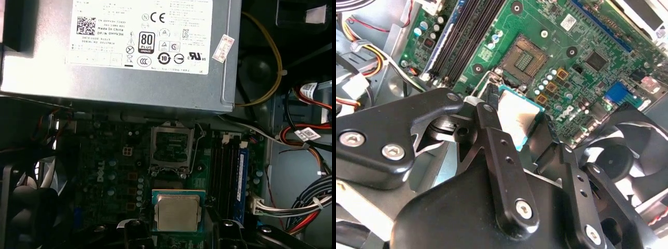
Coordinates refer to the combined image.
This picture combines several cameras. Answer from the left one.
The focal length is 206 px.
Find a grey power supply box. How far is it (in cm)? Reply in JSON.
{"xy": [119, 52], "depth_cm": 11.3}
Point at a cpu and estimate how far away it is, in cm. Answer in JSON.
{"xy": [177, 213], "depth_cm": 14.4}
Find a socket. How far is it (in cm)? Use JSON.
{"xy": [171, 146], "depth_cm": 25.1}
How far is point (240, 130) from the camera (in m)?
0.257
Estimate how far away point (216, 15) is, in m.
0.114
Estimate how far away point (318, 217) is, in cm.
28.2
